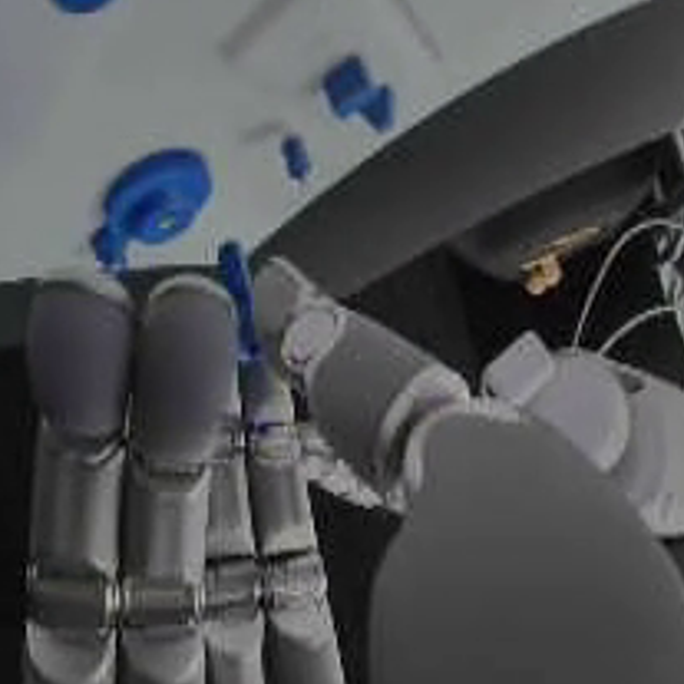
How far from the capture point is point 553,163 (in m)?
0.536

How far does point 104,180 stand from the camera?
203 mm

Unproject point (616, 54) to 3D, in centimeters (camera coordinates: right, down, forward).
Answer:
(20.8, -19.4, 29.8)

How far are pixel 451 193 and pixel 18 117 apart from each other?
454mm

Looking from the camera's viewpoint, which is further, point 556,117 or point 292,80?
point 556,117

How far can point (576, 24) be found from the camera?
24.4 cm

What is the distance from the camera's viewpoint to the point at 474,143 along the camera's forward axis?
397 millimetres

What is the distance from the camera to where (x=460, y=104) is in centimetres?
31.6

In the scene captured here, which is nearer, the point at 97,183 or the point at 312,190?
the point at 97,183

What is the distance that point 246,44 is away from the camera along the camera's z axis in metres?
0.177

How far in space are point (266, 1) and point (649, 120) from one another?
52.2 cm

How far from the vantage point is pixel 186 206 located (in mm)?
234

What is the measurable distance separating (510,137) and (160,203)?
33.2 centimetres

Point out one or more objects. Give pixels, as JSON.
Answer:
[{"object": "small blue peg", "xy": [242, 302]}]

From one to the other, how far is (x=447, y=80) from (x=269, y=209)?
0.477 feet

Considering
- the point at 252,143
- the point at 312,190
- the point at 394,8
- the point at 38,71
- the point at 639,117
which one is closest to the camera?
the point at 38,71

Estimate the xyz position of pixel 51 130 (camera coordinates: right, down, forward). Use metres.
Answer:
(-0.114, -0.075, 0.156)

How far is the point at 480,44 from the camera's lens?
24.1 centimetres
